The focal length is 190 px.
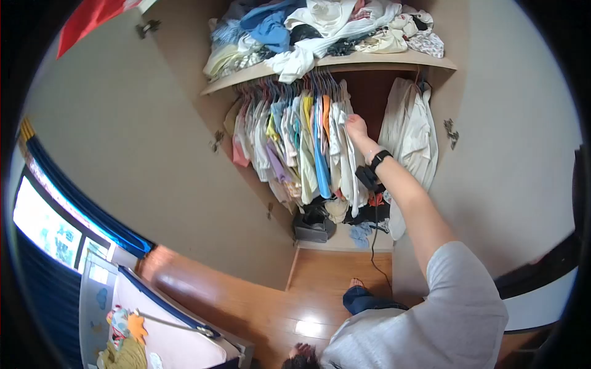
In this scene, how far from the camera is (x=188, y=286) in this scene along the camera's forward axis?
5.324 ft

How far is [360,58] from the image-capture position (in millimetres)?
362

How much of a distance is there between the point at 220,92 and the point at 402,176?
0.645 m

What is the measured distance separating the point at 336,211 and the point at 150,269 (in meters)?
2.487

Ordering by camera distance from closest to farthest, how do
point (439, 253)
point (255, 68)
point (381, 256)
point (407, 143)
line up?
point (439, 253) → point (255, 68) → point (407, 143) → point (381, 256)

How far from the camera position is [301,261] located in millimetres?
1477

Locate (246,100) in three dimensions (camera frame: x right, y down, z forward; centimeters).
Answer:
(-21.5, -37.6, 68.1)

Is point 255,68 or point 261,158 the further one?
point 261,158

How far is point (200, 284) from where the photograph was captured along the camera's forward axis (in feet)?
5.393

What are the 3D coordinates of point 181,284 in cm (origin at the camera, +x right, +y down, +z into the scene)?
(-133.1, 103.6, 164.1)

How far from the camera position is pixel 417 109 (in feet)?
1.694

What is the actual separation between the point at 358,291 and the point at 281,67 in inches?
51.09

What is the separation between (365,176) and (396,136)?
0.536 metres

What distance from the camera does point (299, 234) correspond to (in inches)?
56.19

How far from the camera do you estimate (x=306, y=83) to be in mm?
609

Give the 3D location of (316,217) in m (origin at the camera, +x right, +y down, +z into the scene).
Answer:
(0.132, 0.186, 1.444)

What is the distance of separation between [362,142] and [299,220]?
1005 millimetres

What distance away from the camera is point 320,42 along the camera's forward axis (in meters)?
0.370

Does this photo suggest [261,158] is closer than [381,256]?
Yes

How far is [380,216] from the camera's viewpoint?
4.294ft

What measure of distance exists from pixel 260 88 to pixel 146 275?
2.616 metres

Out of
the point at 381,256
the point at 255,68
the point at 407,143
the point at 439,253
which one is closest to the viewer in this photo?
the point at 439,253
